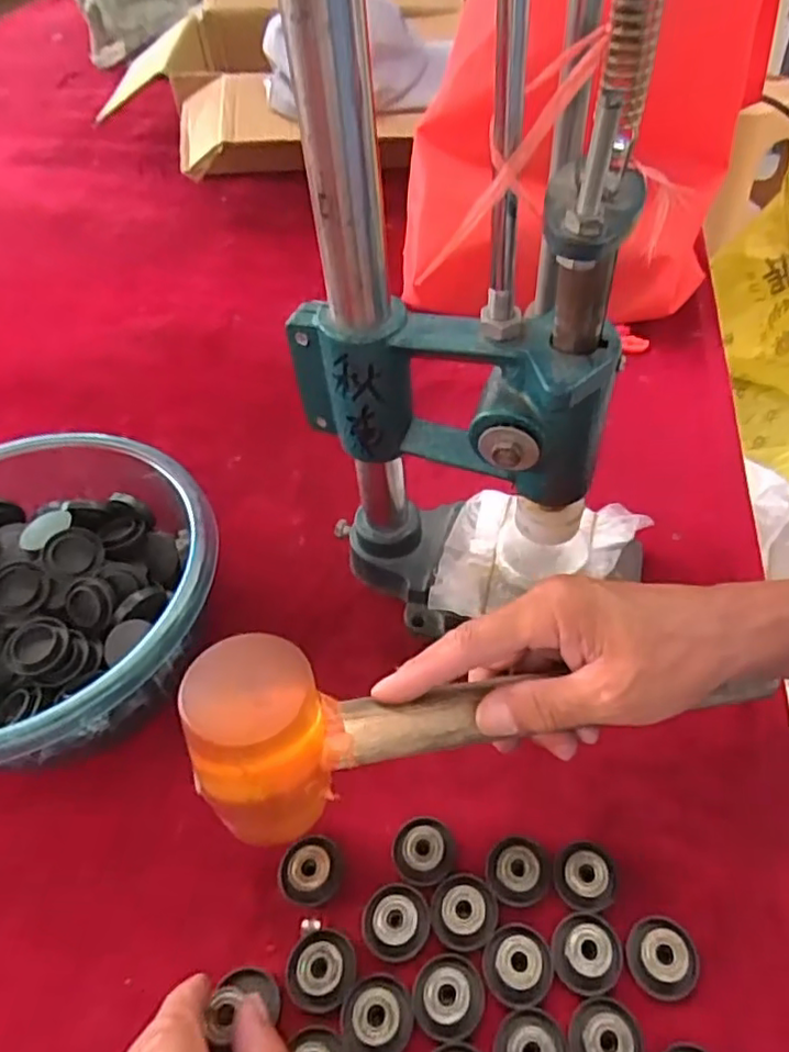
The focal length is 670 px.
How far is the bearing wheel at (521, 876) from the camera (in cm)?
35.1
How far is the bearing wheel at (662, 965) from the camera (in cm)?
32.3
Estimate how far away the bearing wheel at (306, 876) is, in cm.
35.0
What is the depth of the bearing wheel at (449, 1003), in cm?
31.4
